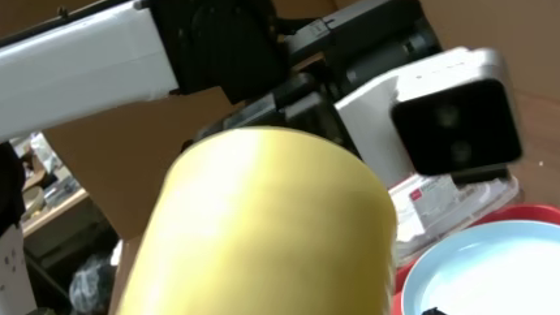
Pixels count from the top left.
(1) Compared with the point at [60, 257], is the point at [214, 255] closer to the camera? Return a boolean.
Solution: true
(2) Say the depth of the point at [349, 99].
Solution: 19.7 centimeters
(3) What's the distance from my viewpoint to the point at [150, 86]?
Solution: 24.1 centimeters
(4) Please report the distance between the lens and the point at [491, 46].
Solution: 68.6 centimeters
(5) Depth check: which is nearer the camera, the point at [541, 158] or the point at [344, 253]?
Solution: the point at [344, 253]
